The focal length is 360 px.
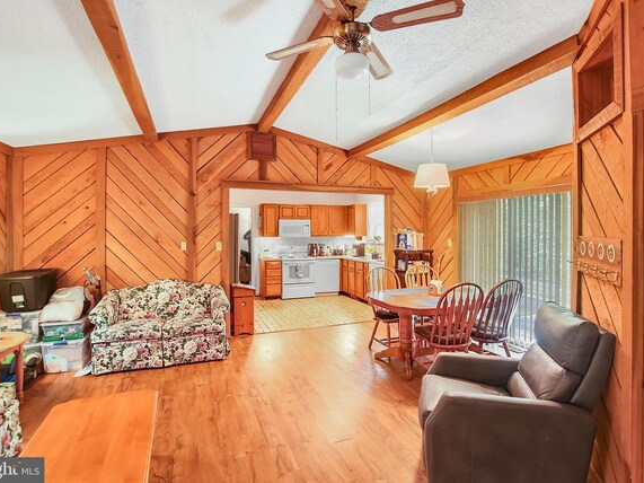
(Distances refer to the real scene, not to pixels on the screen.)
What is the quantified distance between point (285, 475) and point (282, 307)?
4664mm

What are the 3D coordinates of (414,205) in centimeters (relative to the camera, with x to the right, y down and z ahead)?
(155, -60, 601)

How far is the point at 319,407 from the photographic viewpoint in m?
2.87

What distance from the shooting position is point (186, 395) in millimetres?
3130

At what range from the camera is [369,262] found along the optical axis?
22.6ft

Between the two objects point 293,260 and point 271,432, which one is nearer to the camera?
point 271,432

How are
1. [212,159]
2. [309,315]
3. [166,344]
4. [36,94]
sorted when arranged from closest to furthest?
[36,94], [166,344], [212,159], [309,315]

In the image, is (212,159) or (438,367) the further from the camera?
(212,159)

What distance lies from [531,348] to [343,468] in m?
1.34

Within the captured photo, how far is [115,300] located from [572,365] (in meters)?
4.24

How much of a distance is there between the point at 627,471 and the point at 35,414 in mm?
3765

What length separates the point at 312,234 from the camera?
7.95 meters

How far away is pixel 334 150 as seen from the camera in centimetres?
545

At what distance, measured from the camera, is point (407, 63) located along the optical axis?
280 centimetres

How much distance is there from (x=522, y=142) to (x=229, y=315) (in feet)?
13.4

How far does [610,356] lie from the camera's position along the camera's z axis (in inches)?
63.6

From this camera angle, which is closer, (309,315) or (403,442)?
(403,442)

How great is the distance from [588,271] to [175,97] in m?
3.54

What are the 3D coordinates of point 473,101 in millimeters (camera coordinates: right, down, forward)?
(1312, -1218, 3101)

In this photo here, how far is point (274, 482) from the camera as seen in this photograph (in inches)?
80.0

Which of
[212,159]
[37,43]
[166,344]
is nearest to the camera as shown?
[37,43]

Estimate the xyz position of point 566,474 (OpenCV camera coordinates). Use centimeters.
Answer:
(114, 109, 166)

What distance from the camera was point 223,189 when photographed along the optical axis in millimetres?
4812
